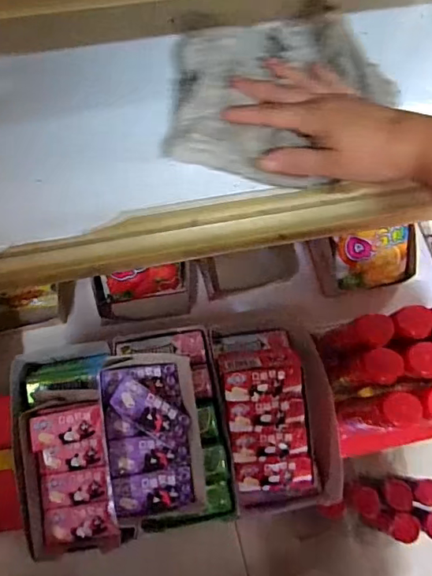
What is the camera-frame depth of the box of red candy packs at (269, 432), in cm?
44.8
